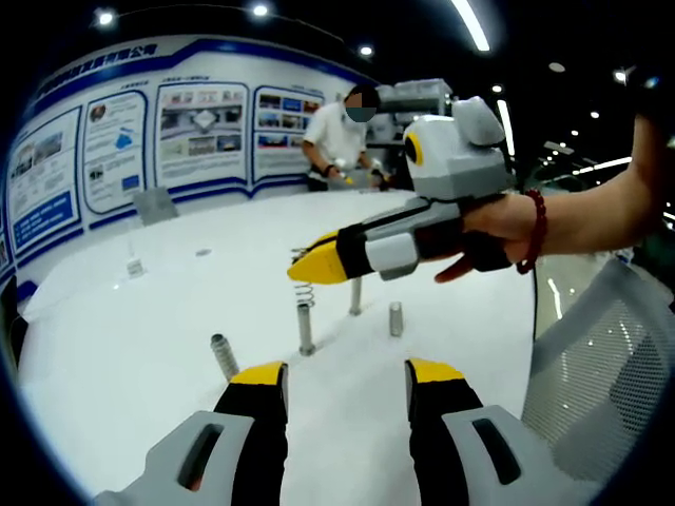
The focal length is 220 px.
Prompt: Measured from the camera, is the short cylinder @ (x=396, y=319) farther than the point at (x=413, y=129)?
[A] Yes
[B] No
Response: A

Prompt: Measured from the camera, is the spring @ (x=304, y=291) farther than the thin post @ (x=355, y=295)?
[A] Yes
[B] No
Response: A

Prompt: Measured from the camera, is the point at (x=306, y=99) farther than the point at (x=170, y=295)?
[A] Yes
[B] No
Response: A

